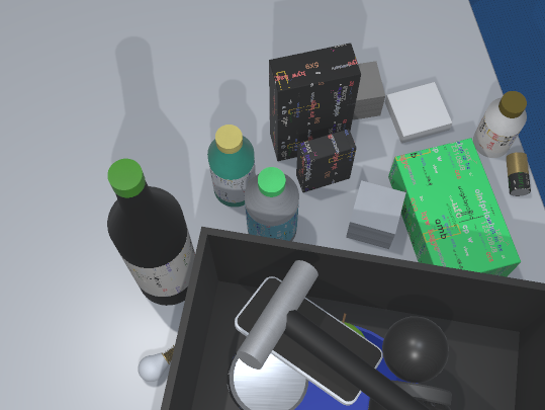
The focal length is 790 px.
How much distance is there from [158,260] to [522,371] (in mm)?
433

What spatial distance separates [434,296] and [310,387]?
0.178m

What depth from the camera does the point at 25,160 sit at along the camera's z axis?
102.1cm

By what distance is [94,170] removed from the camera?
1016mm

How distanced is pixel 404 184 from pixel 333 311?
174 mm

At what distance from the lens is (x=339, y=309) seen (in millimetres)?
944

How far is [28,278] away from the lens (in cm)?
96.2

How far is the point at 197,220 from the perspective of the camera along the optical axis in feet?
3.248

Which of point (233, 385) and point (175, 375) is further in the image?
point (233, 385)

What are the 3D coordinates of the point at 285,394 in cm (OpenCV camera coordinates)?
(1.4, 19.8, 82.6)

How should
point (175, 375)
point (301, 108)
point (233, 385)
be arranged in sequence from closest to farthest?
point (175, 375) → point (233, 385) → point (301, 108)

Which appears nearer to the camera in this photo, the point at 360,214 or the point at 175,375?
the point at 175,375

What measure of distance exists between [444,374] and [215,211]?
340 mm

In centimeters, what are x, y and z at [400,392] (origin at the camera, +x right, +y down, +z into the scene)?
(12.1, 17.7, 74.3)

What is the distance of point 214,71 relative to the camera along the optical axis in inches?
42.11

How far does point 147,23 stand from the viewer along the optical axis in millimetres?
1098

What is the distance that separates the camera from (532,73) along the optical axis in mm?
2158
